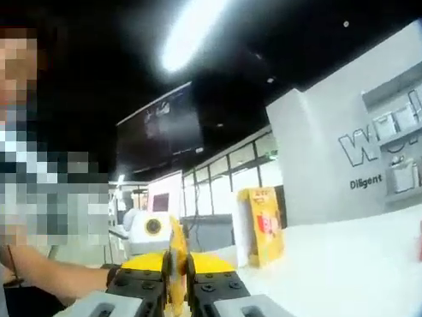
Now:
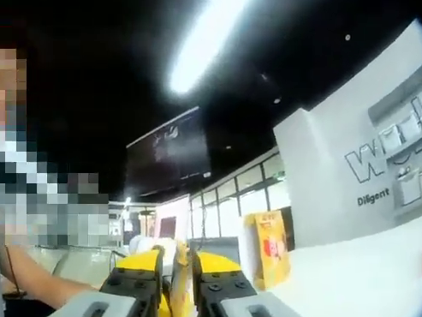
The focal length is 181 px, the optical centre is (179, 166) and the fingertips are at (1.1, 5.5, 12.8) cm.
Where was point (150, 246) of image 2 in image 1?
[145, 221]
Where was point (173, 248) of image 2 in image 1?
[168, 224]
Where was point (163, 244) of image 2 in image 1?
[158, 217]
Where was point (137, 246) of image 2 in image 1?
[132, 222]
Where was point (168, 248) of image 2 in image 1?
[161, 223]
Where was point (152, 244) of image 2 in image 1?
[147, 219]
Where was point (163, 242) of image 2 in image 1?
[157, 216]
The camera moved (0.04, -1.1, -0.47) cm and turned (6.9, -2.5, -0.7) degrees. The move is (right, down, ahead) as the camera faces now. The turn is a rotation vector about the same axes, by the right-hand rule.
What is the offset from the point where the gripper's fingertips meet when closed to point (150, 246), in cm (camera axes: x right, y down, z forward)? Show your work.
Same point in image 1: (145, 221)
Lens distortion: small
Corrected for the turn = (145, 221) rotated by (-6.9, 2.5, 0.7) degrees = (151, 245)
Parallax in x = 151 - 150 = 1 px, too small to triangulate
Estimated depth ≈ 25.8 cm
Right of the camera ≈ -4.5 cm
Down from the camera ≈ 12.4 cm
From the fingertips = (right, down, depth) - fingertips = (-4.5, 12.4, 25.8) - (1.1, 5.5, 12.8) = (-5.6, 6.9, 13.0) cm
Between the fingers? no
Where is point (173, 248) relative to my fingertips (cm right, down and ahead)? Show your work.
Same point in image 1: (168, 224)
Lens distortion: small
Corrected for the turn = (168, 224) rotated by (-6.9, 2.5, 0.7) degrees = (175, 249)
Parallax in x = 175 - 173 = 2 px, too small to triangulate
Estimated depth ≈ 26.3 cm
Right of the camera ≈ -1.0 cm
Down from the camera ≈ 13.0 cm
From the fingertips = (right, down, depth) - fingertips = (-1.0, 13.0, 26.3) - (1.1, 5.5, 12.8) = (-2.1, 7.5, 13.5) cm
Between the fingers? no
